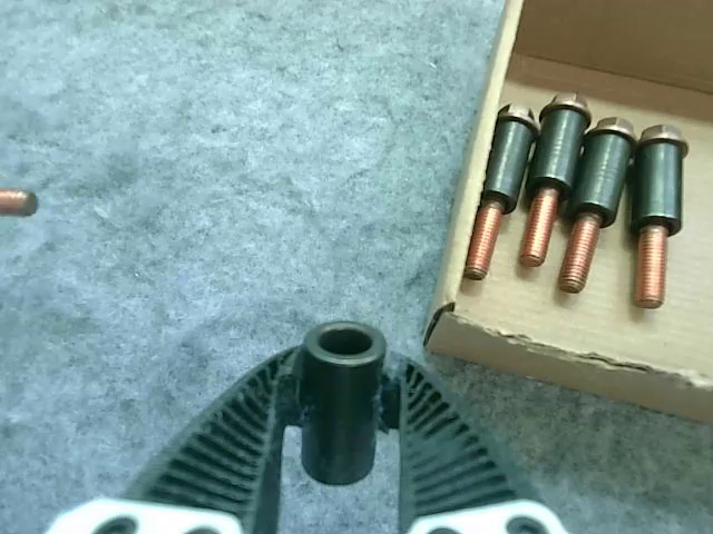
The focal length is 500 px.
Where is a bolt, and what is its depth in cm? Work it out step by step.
Position in the image: (565, 117)
Opposite edges: (530, 174), (572, 185)
Apparent size = sqrt((572 - 530)^2 + (185 - 174)^2) = 43 px
True size ≈ 1.6 cm
Depth = focal length * true size / apparent size = 500 * 1.6 / 43 = 18.6 cm
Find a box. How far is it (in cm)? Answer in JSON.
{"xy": [632, 55], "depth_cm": 22.1}
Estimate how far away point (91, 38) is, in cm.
23.8
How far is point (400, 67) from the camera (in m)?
0.235
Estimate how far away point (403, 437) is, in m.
0.096
